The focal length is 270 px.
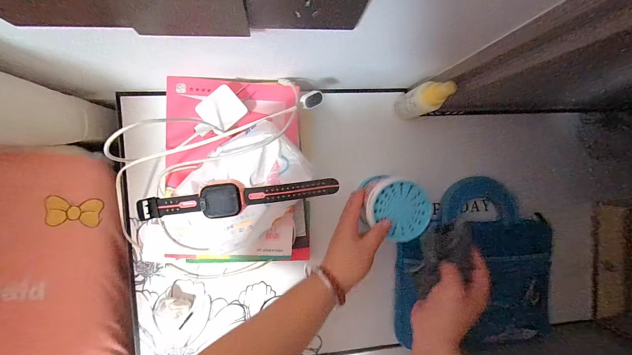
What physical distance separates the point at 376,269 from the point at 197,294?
1.102 ft

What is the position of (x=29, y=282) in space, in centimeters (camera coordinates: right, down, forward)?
(-45.7, 16.8, 42.8)

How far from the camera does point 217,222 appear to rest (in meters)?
0.320

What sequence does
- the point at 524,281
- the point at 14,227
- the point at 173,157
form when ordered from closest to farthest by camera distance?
the point at 173,157
the point at 14,227
the point at 524,281

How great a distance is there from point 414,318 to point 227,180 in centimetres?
28.0

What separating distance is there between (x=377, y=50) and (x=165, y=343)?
0.545 metres

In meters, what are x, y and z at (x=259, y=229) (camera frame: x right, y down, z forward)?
(-0.069, 0.064, 0.326)

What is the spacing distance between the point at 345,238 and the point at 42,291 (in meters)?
0.513

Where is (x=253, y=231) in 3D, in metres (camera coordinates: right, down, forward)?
(-0.075, 0.065, 0.321)

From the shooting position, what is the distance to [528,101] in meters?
0.386

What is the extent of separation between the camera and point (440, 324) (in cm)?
30.9

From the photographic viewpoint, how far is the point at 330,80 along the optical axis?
0.396 meters

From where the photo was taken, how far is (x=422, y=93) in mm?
352

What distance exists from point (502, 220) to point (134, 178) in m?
0.612

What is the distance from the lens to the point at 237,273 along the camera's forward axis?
0.424 metres

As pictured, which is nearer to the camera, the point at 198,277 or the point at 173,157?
the point at 173,157

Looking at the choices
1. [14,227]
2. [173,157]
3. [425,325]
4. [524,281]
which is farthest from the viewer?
[524,281]

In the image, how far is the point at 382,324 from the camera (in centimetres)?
51.8

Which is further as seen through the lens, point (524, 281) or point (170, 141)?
point (524, 281)

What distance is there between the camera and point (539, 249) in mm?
474

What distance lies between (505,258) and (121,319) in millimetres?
660

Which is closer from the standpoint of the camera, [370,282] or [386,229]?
[386,229]

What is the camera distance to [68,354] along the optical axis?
0.479 metres
